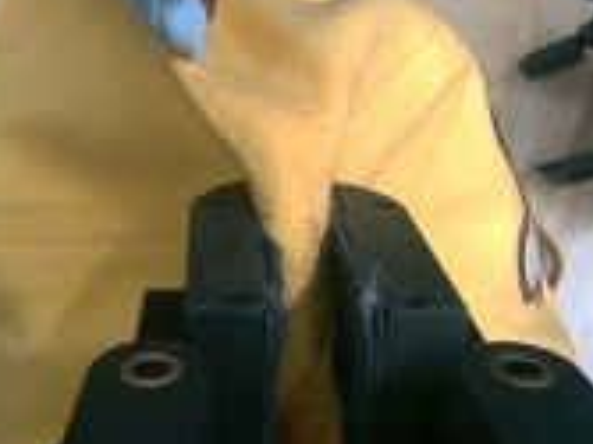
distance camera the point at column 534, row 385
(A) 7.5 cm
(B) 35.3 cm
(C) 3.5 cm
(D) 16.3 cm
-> A
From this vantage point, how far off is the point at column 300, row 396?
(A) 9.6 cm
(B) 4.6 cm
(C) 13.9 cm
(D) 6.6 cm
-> A
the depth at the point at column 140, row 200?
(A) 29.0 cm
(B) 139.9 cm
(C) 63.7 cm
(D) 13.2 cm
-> D
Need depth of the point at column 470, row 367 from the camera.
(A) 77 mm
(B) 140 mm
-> A
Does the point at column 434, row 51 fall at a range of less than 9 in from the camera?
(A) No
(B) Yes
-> B
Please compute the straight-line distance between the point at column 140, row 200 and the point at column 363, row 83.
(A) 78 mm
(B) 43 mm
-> B
